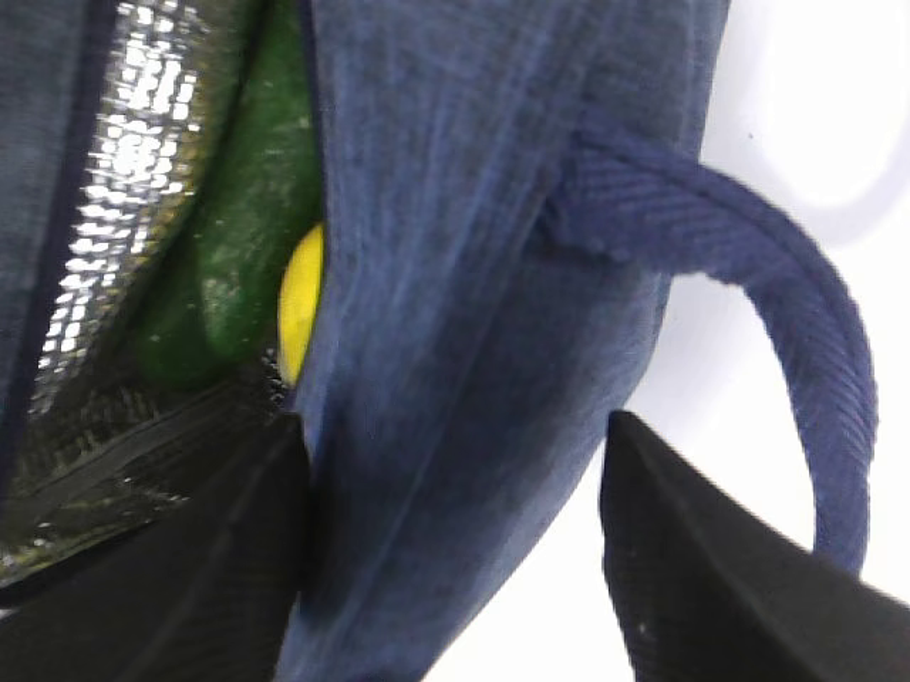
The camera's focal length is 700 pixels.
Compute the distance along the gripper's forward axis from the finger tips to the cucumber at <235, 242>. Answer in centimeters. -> 7.2
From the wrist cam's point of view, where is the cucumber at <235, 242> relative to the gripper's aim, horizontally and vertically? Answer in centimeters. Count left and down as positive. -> 5.4, -1.6
